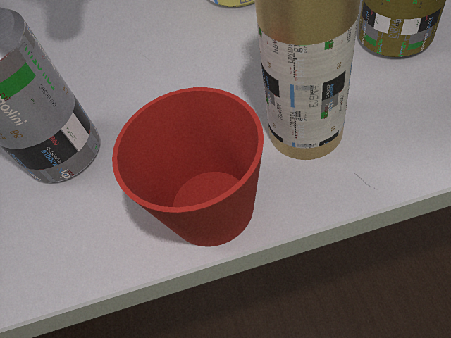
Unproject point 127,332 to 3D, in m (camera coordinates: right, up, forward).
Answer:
(-0.219, -0.367, 0.911)

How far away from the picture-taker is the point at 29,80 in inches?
10.14

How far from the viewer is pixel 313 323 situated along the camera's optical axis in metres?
0.86

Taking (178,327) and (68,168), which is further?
(178,327)

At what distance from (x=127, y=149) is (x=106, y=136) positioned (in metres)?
0.11

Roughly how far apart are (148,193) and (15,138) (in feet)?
0.34

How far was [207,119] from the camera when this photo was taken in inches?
10.67

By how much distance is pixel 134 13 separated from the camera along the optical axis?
0.45 m

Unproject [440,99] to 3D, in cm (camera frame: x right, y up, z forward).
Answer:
(16.7, 5.4, 31.7)

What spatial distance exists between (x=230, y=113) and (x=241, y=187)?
0.06m

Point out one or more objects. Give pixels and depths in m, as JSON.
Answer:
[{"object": "cup", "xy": [193, 163], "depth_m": 0.299}]

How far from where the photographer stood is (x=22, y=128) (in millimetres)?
274

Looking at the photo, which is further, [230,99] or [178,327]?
[178,327]

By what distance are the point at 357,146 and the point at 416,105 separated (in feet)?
0.20

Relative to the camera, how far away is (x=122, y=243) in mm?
292

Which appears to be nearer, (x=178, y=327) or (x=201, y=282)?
(x=201, y=282)

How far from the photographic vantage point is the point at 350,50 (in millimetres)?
235

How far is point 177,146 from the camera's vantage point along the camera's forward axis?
0.932 ft
